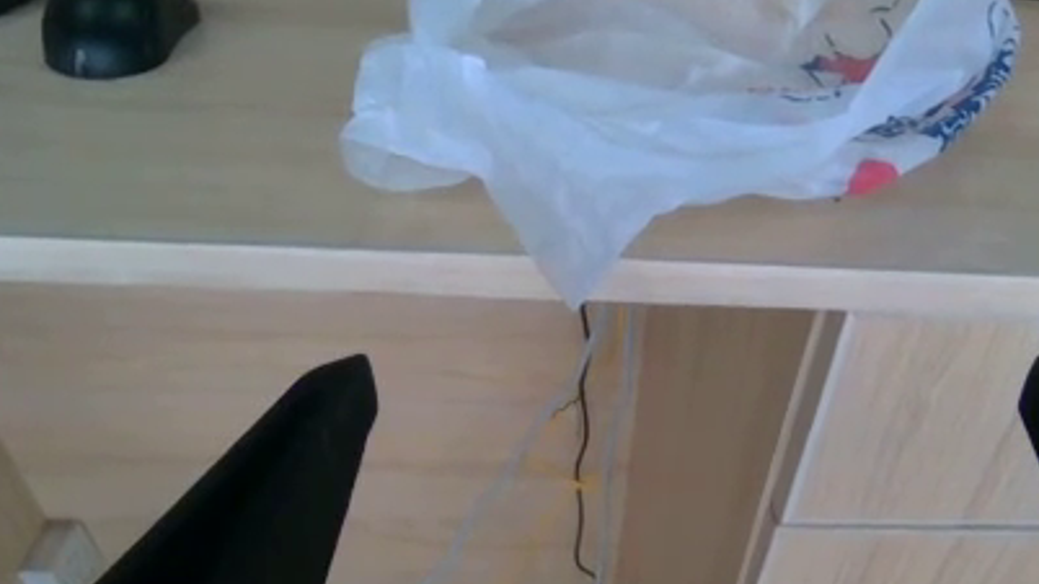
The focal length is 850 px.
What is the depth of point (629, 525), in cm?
91.8
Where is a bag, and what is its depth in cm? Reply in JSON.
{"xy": [681, 114], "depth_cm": 25.6}
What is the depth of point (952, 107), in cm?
31.4
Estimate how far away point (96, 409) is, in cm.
89.9
